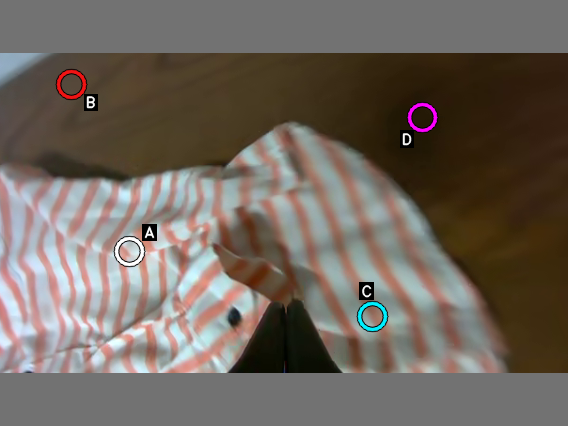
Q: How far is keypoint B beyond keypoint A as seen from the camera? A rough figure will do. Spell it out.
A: seven centimetres
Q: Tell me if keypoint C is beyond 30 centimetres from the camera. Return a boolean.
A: false
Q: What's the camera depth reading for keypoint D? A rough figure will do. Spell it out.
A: twenty-two centimetres
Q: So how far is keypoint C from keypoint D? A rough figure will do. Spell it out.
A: fourteen centimetres
